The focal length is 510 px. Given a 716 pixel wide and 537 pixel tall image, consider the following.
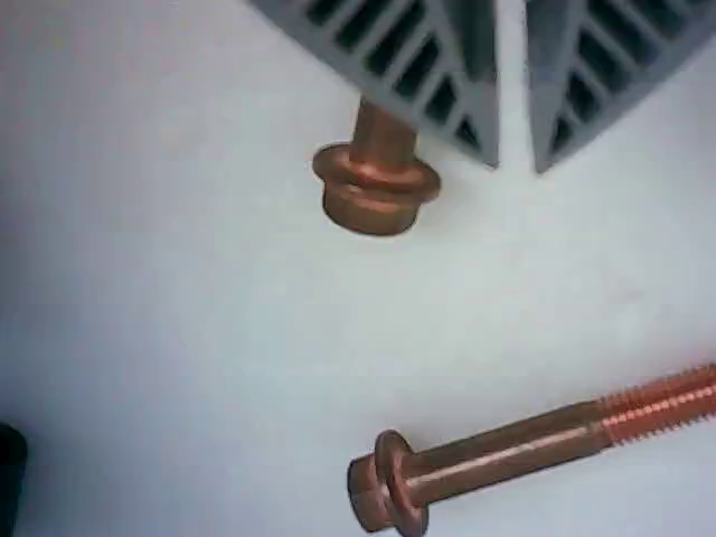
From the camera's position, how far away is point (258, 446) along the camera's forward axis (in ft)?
0.501

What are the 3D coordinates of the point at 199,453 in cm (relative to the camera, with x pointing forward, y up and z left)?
(15.1, -5.6, 4.3)

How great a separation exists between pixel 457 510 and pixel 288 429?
0.054 m

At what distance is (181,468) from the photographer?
0.148 meters

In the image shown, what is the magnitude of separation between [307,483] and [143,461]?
0.155ft

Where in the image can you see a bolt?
(375, 185)

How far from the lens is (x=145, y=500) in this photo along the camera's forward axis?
14.3cm

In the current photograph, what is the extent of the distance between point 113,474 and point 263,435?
4.2cm

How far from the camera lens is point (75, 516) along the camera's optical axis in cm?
13.6

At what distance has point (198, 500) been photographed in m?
0.146

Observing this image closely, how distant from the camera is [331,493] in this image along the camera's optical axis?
0.489ft

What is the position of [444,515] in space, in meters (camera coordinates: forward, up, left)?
(0.147, -0.073, -0.028)

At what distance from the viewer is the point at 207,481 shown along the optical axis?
0.149 m

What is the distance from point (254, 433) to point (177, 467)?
2.3 cm

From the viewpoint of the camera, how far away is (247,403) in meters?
0.154
